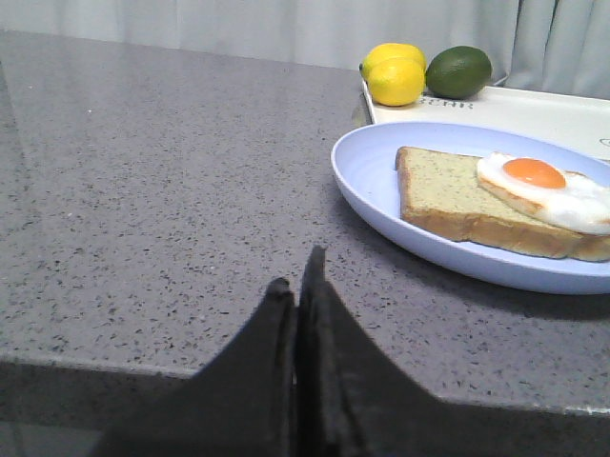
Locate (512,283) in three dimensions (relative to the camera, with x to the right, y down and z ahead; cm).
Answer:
(10.3, 3.8, 23.6)

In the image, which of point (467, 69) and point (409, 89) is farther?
point (467, 69)

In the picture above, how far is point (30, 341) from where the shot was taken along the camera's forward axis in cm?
19.0

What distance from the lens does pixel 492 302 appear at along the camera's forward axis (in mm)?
244

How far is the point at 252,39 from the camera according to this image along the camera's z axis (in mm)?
734

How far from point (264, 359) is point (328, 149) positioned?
35.4 centimetres

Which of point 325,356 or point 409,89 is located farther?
point 409,89

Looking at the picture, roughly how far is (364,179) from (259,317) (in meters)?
0.260

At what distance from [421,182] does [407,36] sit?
493mm

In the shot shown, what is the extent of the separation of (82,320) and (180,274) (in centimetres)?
5.0

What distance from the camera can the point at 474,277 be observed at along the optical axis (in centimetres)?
24.5

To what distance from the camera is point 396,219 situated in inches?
9.65

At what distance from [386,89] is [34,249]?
404mm

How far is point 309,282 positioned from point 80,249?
17.8cm

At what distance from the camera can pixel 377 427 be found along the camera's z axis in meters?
0.060

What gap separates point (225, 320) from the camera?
211mm

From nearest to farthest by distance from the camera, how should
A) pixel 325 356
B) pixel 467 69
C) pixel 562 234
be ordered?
pixel 325 356
pixel 562 234
pixel 467 69

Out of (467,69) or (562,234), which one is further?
(467,69)

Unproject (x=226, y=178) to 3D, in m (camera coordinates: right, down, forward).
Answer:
(-0.058, -0.021, 0.344)

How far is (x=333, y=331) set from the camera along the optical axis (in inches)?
3.48

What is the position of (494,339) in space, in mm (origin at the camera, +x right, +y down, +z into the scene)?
(87, 61, 218)

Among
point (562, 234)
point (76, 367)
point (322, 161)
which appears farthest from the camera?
point (322, 161)

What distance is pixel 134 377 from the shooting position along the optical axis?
183 mm
